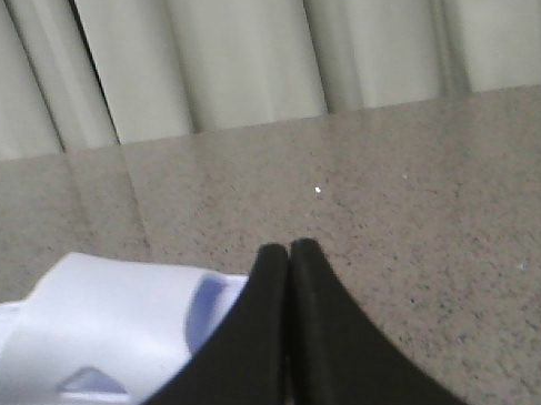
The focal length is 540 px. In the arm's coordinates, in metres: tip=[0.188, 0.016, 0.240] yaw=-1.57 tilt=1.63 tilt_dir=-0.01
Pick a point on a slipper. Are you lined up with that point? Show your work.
Slipper: pixel (98, 325)
Going straight down, the gripper lands: below the image
Gap right in the image: about -0.103 m
Gap up in the image: about 0.113 m
Image right, in the arm's axes = (cos(yaw), sin(yaw)) = (cos(-1.57), sin(-1.57)) = (0.001, -1.000)
Image up, in the arm's axes = (-sin(yaw), cos(yaw)) = (1.000, 0.001)
Move = gap right * image right + gap up * image up = -0.103 * (0.001, -1.000) + 0.113 * (1.000, 0.001) = (0.113, 0.103) m
Goal = tip + move = (0.188, 0.016) + (0.113, 0.103) = (0.301, 0.119) m
Length of the move = sqrt(0.113^2 + 0.103^2) = 0.153 m
Lined up (within 0.02 m)? 0.153 >= 0.02, so no
